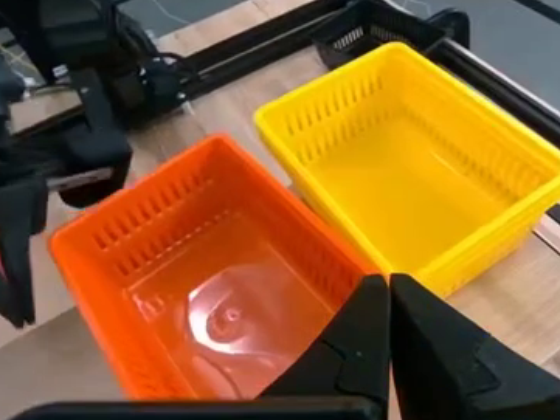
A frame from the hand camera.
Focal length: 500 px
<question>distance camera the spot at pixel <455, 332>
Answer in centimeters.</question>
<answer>~7.4cm.</answer>
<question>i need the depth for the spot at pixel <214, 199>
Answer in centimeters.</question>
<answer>~33.2cm.</answer>
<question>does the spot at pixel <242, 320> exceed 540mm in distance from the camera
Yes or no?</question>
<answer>No.</answer>
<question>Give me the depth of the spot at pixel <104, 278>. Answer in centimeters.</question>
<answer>~31.5cm.</answer>
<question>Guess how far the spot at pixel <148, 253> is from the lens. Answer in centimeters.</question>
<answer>~32.6cm.</answer>
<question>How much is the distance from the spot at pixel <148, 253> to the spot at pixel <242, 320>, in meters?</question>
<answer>~0.076m.</answer>
